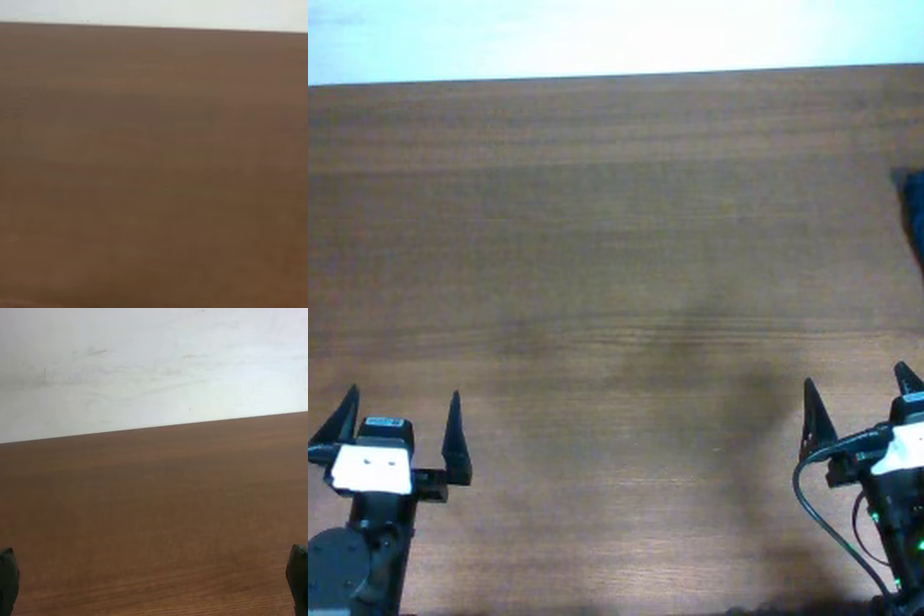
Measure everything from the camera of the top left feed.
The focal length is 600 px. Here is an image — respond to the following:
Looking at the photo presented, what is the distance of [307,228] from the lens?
0.363 m

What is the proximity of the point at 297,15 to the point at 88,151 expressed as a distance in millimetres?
276

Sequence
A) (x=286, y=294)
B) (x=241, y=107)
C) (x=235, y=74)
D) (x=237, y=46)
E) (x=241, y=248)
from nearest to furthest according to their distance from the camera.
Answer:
(x=286, y=294) < (x=241, y=248) < (x=241, y=107) < (x=235, y=74) < (x=237, y=46)

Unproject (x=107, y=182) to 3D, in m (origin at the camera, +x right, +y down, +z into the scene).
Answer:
(-0.030, 0.019, 0.433)

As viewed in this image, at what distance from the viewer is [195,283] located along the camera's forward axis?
34.2 cm

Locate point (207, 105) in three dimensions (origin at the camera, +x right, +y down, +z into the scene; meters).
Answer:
(0.047, -0.041, 0.504)

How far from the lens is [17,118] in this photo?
1.728 feet

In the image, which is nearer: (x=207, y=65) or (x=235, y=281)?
(x=235, y=281)

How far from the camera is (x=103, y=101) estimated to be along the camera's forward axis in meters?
0.533

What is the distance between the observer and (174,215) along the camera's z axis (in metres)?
0.393

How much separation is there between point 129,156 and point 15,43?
10.85 inches

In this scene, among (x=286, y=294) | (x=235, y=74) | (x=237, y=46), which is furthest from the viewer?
(x=237, y=46)

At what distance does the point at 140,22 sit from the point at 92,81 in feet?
0.442

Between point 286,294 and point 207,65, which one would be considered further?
point 207,65

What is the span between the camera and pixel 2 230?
40.6 cm

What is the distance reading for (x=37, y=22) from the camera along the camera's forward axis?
27.90 inches

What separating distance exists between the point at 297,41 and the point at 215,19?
0.320 feet

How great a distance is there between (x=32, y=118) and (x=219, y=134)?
16.1 cm

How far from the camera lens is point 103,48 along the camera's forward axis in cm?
62.9

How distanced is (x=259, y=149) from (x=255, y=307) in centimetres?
15.0

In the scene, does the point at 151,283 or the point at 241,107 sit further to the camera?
the point at 241,107

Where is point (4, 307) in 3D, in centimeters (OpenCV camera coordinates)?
(-7.7, 8.2, 35.1)

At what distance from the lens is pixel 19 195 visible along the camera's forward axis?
1.431ft
